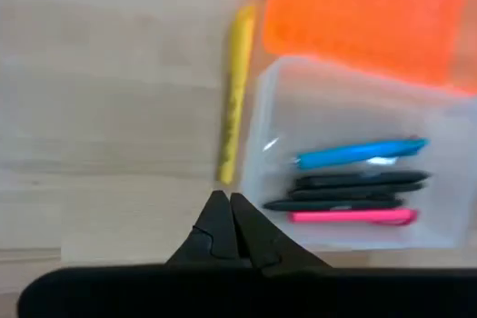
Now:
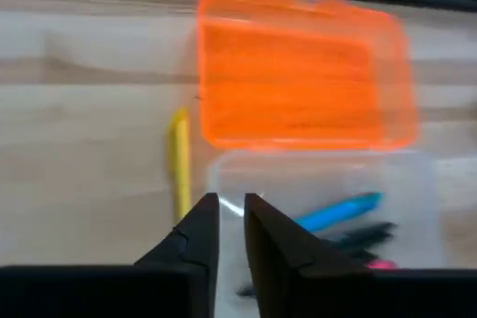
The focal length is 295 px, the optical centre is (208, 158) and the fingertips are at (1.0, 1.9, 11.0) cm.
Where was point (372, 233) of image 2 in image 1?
[402, 179]
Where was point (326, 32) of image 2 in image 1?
out of view
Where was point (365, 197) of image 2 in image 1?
[407, 141]
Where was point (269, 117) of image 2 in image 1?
[334, 34]
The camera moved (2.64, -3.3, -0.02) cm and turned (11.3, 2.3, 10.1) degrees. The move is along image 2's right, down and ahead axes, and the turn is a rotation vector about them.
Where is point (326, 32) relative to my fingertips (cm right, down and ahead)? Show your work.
In image 1: out of view, so can't triangulate
Estimated depth ≈ 29.4 cm
Right of the camera = (x - centre x) · depth / focal length = (326 - 208) · 29.4 / 295 = 11.8 cm
Down from the camera = (y - centre y) · depth / focal length = (32 - 158) · 29.4 / 295 = -12.6 cm
From the fingertips = (right, down, depth) - fingertips = (11.8, -12.6, 29.4) - (1.0, 1.9, 11.0) = (10.8, -14.5, 18.4) cm
If I closed now, would that point be between the fingertips? no
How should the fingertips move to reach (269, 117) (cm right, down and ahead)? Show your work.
In image 1: (334, 34)
Lens distortion: small
Without the rotation = (334, 34) rotated by (-11.3, -2.3, -10.1) degrees = (296, 82)
Shift in y = 82 - 117 = -35 px
Pixels from centre = 82 - 158 = -76 px
Depth = (focal length · move down - pixels from centre · move ahead) / shift = (295 · (-3.3) - (-76) · (-0.02)) / (-35) = (-973.5 - 1.52) / (-35) = -975.02 / (-35) = 27.9 cm
Right of the camera = (x - centre x) · depth / focal length = (269 - 208) · 27.9 / 295 = 5.8 cm
Down from the camera = (y - centre y) · depth / focal length = (117 - 158) · 27.9 / 295 = -3.9 cm
From the fingertips = (right, down, depth) - fingertips = (5.8, -3.9, 27.9) - (1.0, 1.9, 11.0) = (4.8, -5.8, 16.9) cm
If I closed now, would that point be between the fingertips? no
